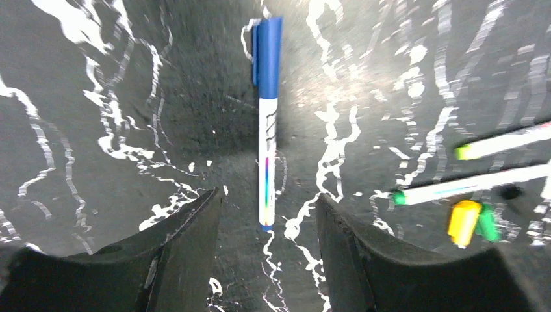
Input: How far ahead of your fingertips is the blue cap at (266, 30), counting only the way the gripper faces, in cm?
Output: 3.8 cm
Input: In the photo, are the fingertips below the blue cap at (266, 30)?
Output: yes
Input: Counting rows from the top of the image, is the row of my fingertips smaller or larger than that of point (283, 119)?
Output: larger
